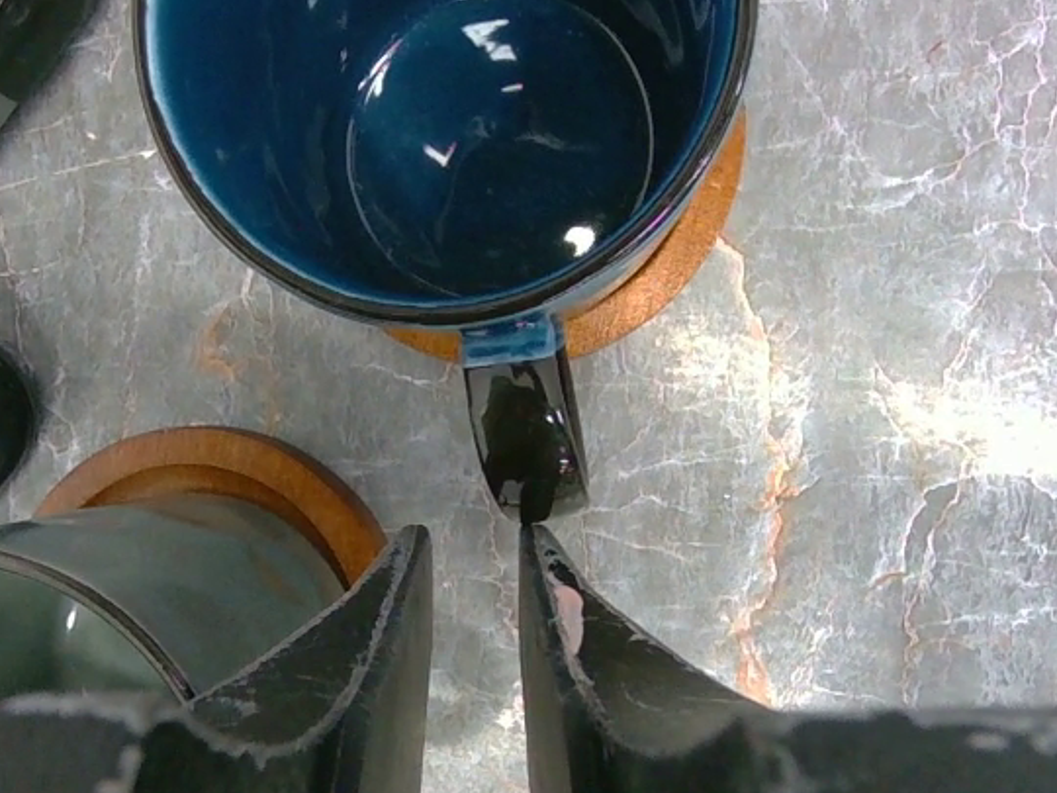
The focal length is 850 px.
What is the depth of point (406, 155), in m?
0.20
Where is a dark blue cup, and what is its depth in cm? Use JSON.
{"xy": [443, 126], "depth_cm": 19.7}
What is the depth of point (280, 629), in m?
0.16
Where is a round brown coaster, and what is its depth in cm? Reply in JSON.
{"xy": [224, 463], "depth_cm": 21.3}
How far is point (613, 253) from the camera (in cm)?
12.0
